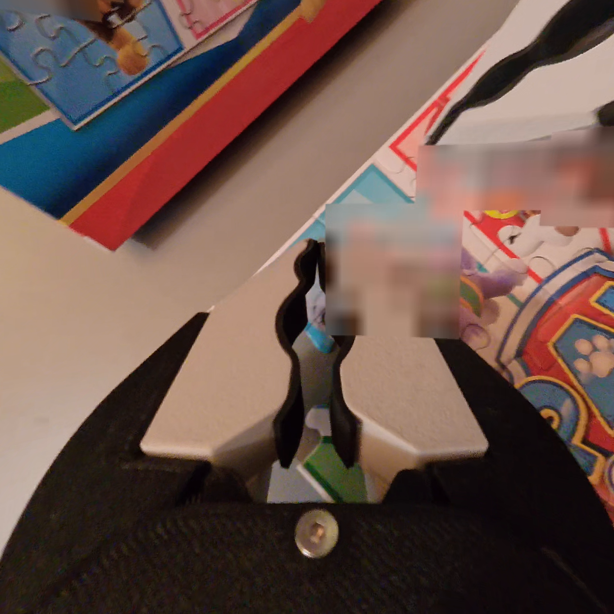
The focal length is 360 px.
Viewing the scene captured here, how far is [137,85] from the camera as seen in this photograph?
117 mm

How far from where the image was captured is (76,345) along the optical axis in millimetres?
163

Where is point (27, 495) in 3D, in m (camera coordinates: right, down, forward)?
(-0.111, 0.075, 0.156)

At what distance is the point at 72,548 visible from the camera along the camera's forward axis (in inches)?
2.20

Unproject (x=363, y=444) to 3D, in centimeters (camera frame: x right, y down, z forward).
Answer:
(1.2, 2.7, 7.2)

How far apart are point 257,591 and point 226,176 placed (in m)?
0.154

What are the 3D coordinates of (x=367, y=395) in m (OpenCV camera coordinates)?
(0.013, 0.018, 0.075)

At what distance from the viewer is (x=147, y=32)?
109mm

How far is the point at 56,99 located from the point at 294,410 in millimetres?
114

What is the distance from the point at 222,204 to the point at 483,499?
0.145 m

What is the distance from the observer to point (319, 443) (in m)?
0.144

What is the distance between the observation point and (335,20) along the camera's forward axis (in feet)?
0.468

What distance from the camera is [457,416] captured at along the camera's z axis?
7.1 centimetres

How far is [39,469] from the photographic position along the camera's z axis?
6.19 inches

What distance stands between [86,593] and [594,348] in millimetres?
163

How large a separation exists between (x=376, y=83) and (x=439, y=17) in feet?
0.150

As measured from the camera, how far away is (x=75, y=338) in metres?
0.163

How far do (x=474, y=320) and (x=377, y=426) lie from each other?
0.092 metres
